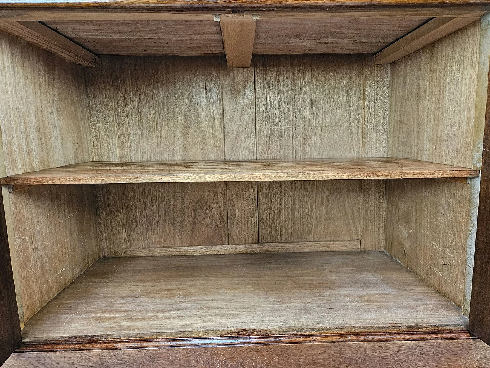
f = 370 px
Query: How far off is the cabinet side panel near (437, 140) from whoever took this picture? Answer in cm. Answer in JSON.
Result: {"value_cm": 93.6}
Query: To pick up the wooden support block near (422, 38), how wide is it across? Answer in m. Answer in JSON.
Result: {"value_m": 0.047}
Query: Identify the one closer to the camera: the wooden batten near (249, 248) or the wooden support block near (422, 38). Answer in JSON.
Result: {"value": "wooden support block"}
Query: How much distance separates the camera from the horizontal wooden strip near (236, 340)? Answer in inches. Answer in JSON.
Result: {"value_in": 30.9}
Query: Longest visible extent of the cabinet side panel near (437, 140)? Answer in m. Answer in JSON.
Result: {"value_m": 0.609}
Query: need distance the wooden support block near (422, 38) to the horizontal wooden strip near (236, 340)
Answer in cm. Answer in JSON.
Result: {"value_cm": 81.3}
